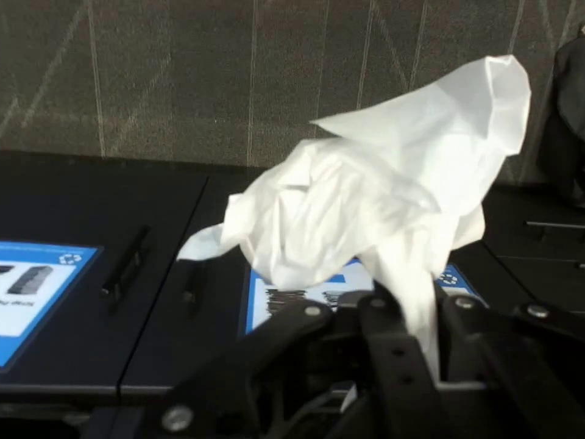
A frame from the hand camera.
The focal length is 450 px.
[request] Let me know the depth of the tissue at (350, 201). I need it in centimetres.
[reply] 14.0 centimetres.
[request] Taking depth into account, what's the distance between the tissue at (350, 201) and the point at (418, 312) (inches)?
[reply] 1.5 inches.
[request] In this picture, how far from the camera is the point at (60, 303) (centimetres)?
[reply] 46.5 centimetres.
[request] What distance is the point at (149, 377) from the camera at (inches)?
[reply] 15.1 inches.
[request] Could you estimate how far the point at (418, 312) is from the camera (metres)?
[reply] 0.125 metres.
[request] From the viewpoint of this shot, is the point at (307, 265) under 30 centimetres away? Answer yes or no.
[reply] Yes.
